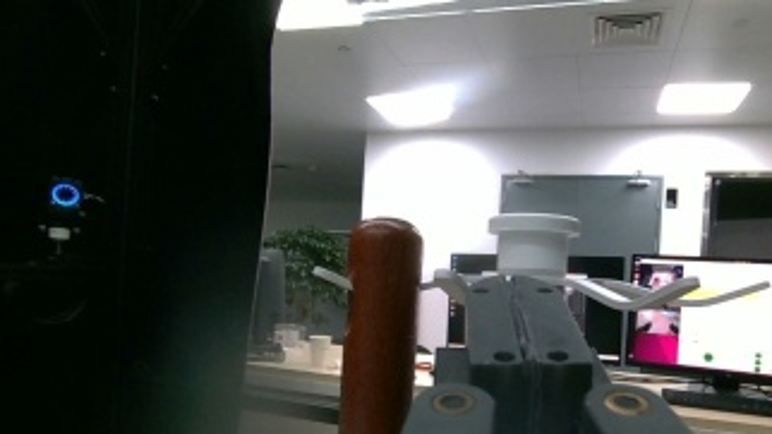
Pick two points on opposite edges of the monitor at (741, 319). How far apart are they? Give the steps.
Actual size ≈ 36.4 cm
Opposite edges: (739, 385), (743, 261)
Apparent size = √((743 − 739)² + (385 − 261)²) = 124 px
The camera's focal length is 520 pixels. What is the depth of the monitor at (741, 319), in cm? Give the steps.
Distance from the camera = focal length × actual size / apparent size = 520 × 36.4 / 124 = 152.6 cm
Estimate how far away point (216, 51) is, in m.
1.390
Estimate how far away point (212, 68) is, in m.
1.391
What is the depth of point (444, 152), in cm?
490.4
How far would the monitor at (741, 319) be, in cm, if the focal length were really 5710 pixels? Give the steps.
Distance from the camera = focal length × actual size / apparent size = 5710 × 36.4 / 124 = 1676.2 cm
